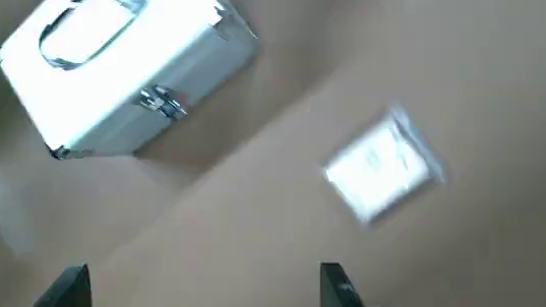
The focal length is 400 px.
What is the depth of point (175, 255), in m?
0.55
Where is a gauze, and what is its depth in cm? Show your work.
Pixel: (383, 164)
Edge pixels: (339, 195), (423, 139)
Size in pixels = sqrt((423 - 339)**2 + (195 - 139)**2) = 101 px
Actual size ~ 11.6 cm
Distance from the camera = focal length * actual size / size in pixels = 400 * 11.6 / 101 = 45.9 cm
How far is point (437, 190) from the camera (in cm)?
44.9
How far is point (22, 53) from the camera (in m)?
0.44
